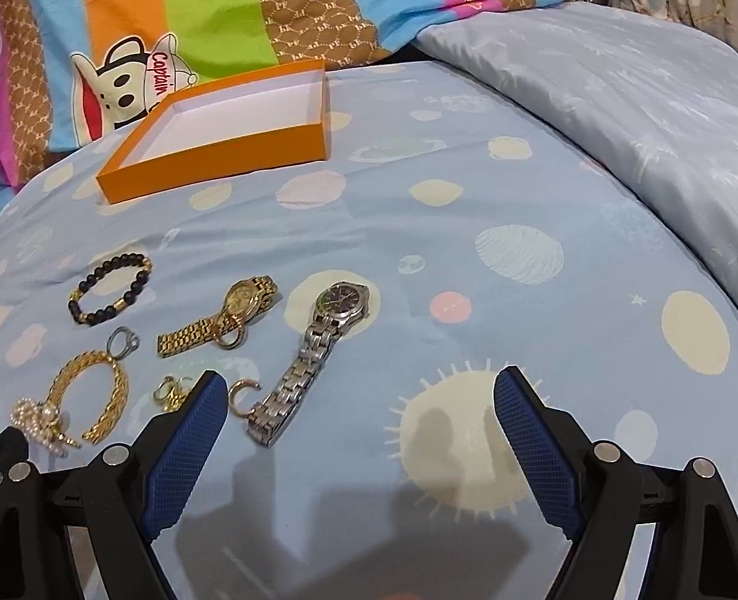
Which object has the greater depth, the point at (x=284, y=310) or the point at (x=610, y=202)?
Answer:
the point at (x=610, y=202)
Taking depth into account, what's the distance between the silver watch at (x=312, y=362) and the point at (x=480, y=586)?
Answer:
4.6 in
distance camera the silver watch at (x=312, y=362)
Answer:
6.5 in
